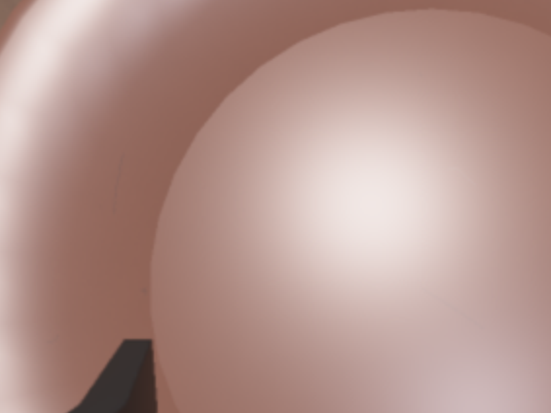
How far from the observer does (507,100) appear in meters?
0.216

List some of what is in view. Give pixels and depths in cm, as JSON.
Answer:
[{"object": "plate", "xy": [440, 242], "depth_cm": 21.3}]

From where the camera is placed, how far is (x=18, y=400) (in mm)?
212

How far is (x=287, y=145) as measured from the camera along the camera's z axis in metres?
0.223

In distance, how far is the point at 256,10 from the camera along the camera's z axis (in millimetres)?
227
